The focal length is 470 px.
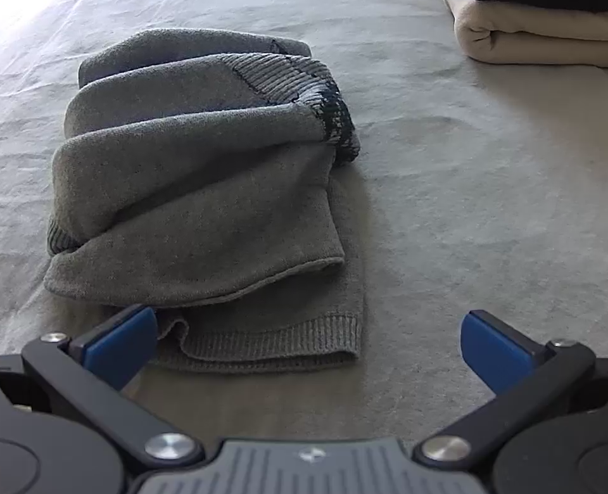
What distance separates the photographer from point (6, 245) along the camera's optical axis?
0.299 m

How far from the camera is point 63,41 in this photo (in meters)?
0.519

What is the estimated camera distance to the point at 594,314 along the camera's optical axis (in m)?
0.219

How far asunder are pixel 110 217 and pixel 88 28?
0.458m

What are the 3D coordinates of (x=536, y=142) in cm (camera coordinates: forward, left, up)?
(30.8, -17.0, 7.3)

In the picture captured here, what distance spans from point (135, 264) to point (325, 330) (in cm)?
9.5

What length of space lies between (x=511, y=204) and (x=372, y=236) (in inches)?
3.64

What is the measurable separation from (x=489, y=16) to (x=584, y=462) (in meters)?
0.390

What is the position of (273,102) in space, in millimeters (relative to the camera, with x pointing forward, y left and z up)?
(262, 17, 83)

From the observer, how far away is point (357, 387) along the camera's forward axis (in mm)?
214

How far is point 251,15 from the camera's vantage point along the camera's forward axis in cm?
48.1

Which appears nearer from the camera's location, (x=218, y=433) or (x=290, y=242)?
(x=218, y=433)

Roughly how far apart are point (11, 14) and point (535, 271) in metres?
0.891

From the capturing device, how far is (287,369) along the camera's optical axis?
221 mm

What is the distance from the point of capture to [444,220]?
274 millimetres

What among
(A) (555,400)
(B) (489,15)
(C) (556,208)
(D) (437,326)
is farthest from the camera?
(B) (489,15)

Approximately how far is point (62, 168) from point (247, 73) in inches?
4.66

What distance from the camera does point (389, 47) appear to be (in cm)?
40.4

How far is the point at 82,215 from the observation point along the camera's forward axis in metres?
0.218

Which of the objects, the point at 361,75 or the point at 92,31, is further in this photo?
the point at 92,31

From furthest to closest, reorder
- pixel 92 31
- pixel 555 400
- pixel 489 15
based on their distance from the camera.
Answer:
pixel 92 31 → pixel 489 15 → pixel 555 400

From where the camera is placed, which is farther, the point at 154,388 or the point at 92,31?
the point at 92,31

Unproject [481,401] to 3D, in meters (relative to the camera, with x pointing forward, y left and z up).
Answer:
(0.202, -0.082, -0.074)
